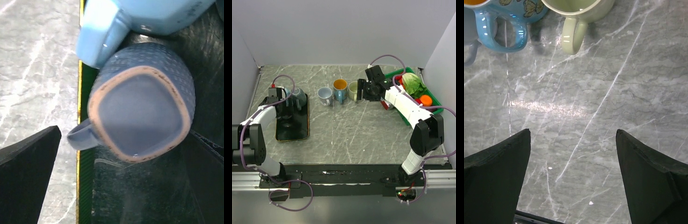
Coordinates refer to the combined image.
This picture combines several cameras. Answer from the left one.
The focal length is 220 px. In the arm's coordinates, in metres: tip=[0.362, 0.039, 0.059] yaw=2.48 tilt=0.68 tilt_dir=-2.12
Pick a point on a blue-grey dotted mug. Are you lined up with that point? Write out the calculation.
Blue-grey dotted mug: at (143, 105)
Spot straight below the gripper: (119, 133)
Error right in the image ≈ 0.017 m
Error up in the image ≈ 0.029 m
Image right, in the arm's axes = (cos(yaw), sin(yaw)) = (cos(2.48), sin(2.48)) = (-0.789, 0.614)
Image up, in the arm's axes = (-sin(yaw), cos(yaw)) = (-0.614, -0.789)
Move = error right × image right + error up × image up = 0.017 × (-0.789, 0.614) + 0.029 × (-0.614, -0.789) = (-0.031, -0.012) m
Target = tip + move = (0.362, 0.039) + (-0.031, -0.012) = (0.331, 0.027) m
Length of the move = √((-0.031)² + (-0.012)²) = 0.033 m
Lined up (within 0.02 m)? 0.033 ≥ 0.02, so no
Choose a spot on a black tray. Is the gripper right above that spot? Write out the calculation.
Black tray: at (173, 194)
Spot straight below the gripper: (119, 133)
Error right in the image ≈ 0.046 m
Error up in the image ≈ -0.075 m
Image right, in the arm's axes = (cos(yaw), sin(yaw)) = (cos(2.48), sin(2.48)) = (-0.789, 0.614)
Image up, in the arm's axes = (-sin(yaw), cos(yaw)) = (-0.614, -0.789)
Move = error right × image right + error up × image up = 0.046 × (-0.789, 0.614) + (-0.075) × (-0.614, -0.789) = (0.010, 0.087) m
Target = tip + move = (0.362, 0.039) + (0.010, 0.087) = (0.372, 0.126) m
Length of the move = √(0.010² + 0.087²) = 0.088 m
Lined up (within 0.02 m)? 0.088 ≥ 0.02, so no
